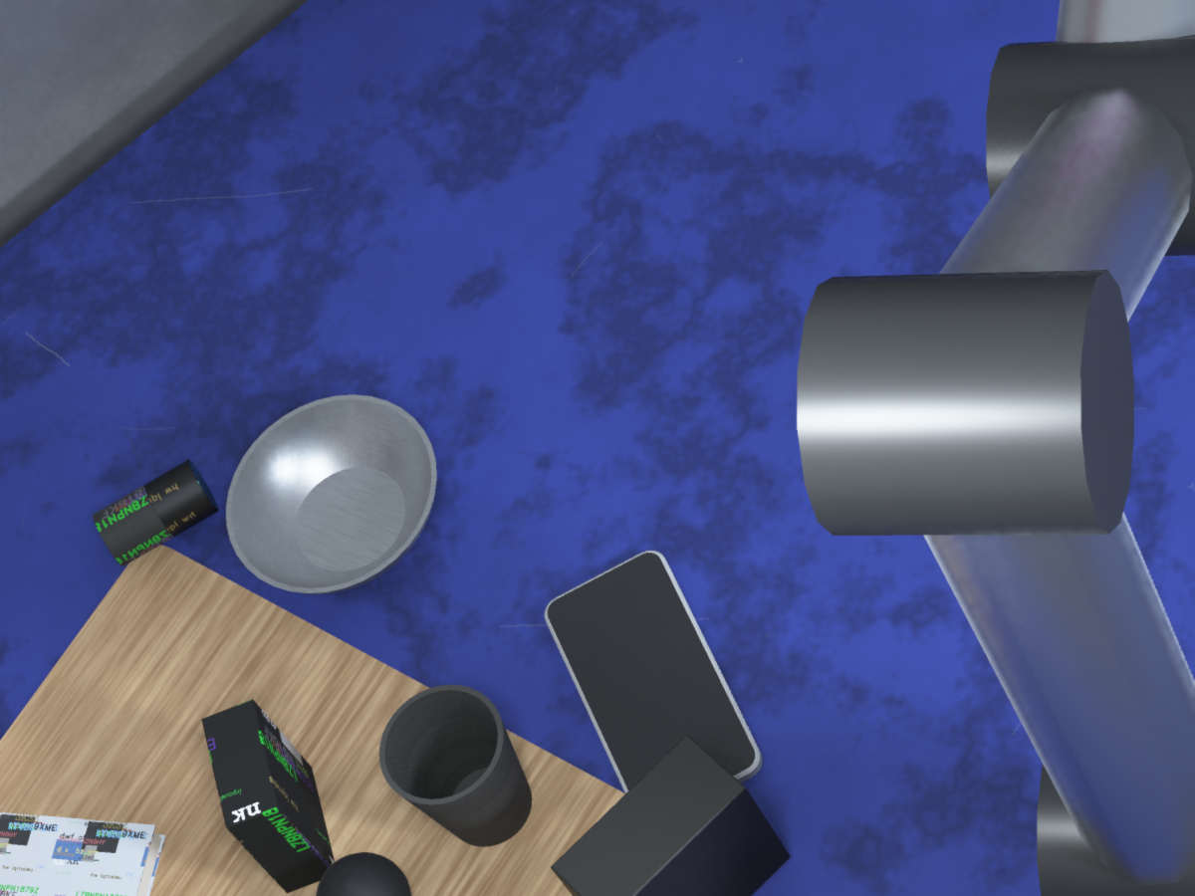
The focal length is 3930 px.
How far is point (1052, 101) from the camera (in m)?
1.62
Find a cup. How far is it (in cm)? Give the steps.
Location: (457, 765)
Edges: (396, 712), (530, 809)
Apparent size = √((530 - 396)² + (809 - 712)²) = 165 px
Actual size ≈ 8.7 cm
Depth = focal length × actual size / apparent size = 3930 × 8.7 / 165 = 207.2 cm
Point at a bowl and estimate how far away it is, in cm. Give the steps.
Location: (332, 495)
Edges: (232, 545), (431, 445)
Apparent size = √((431 - 232)² + (545 - 445)²) = 223 px
Actual size ≈ 12.0 cm
Depth = focal length × actual size / apparent size = 3930 × 12.0 / 223 = 211.5 cm
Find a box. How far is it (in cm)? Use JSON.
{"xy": [268, 795], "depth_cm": 196.4}
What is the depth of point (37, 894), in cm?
206.2
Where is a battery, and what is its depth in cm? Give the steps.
Location: (155, 513)
Edges: (105, 542), (205, 484)
Apparent size = √((205 - 105)² + (542 - 484)²) = 116 px
Actual size ≈ 6.3 cm
Depth = focal length × actual size / apparent size = 3930 × 6.3 / 116 = 213.4 cm
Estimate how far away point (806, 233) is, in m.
2.14
